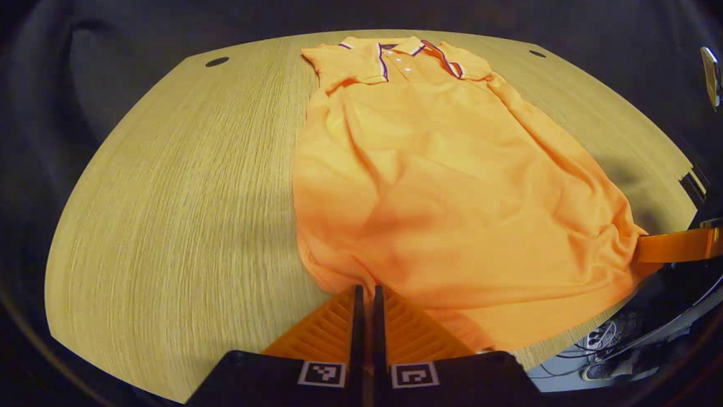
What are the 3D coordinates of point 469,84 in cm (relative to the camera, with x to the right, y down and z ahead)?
(16.0, -19.5, 33.1)

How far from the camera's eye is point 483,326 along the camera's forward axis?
5.28 inches

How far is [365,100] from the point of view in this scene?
0.976 feet

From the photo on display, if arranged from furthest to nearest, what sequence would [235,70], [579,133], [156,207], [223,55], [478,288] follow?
[223,55] → [235,70] → [579,133] → [156,207] → [478,288]

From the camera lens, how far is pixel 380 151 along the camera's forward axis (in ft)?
0.746

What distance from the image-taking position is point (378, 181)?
0.206 meters

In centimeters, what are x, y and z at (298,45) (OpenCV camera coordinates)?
(-14.5, -39.5, 48.0)

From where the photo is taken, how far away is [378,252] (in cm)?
17.0

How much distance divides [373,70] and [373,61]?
0.045 m

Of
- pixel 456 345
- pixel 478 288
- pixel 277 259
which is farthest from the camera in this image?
pixel 277 259

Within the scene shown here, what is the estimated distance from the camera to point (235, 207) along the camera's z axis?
205 millimetres

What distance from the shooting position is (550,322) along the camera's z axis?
0.128 meters

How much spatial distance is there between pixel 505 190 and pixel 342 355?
0.185 meters

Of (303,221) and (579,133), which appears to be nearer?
(303,221)

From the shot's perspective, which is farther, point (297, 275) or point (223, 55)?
point (223, 55)

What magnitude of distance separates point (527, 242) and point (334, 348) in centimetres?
15.6

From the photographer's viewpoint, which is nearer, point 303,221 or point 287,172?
point 303,221

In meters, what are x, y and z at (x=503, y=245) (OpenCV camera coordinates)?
(0.099, 0.036, 0.166)

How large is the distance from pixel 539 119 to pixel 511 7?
0.596 m

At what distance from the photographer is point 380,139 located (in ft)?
0.804

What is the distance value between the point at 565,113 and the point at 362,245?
0.388 metres

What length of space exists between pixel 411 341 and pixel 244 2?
2.497ft

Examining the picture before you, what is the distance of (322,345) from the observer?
0.301 ft
